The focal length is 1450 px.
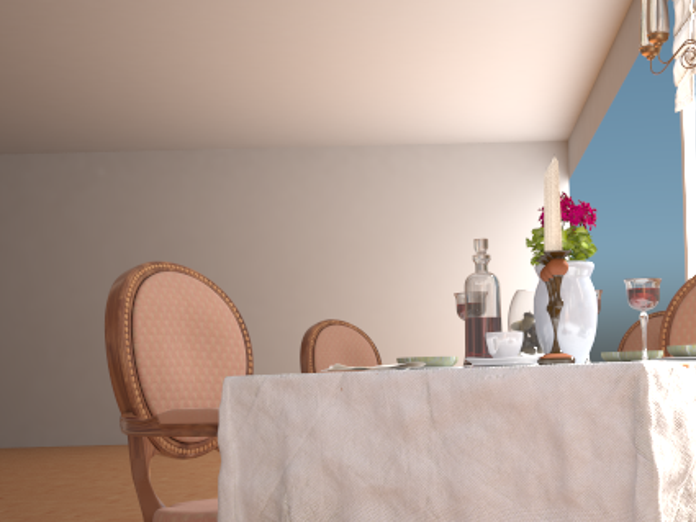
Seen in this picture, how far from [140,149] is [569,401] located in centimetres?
1851

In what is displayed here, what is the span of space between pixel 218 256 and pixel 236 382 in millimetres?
17758

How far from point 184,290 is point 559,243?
1.10m

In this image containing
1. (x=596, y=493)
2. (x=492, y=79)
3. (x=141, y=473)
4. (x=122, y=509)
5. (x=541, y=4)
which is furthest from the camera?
(x=492, y=79)

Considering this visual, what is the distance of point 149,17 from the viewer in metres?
13.2

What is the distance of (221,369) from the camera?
10.1ft

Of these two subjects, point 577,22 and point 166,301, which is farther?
point 577,22

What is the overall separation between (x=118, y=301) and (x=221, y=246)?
17212mm

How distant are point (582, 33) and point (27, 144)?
8684mm

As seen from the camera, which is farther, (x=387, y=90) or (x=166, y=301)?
(x=387, y=90)

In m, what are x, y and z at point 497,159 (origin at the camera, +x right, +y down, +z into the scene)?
(2.05, -1.39, 19.94)

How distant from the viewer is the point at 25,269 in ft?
66.5

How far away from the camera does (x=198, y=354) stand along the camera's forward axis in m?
3.06

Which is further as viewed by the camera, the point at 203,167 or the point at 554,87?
the point at 203,167

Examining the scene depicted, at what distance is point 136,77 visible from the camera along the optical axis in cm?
1567

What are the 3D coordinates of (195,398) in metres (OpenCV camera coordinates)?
(-0.31, 0.28, 3.02)

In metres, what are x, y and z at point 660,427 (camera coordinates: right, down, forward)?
(0.43, 0.23, 1.98)

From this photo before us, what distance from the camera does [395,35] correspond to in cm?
1392

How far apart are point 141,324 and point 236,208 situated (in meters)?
17.3

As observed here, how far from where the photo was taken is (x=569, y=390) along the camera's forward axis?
6.62 feet

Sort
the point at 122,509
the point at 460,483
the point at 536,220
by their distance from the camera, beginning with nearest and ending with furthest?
1. the point at 460,483
2. the point at 122,509
3. the point at 536,220

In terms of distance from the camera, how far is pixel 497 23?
13.5 meters

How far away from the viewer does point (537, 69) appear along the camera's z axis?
15.4m
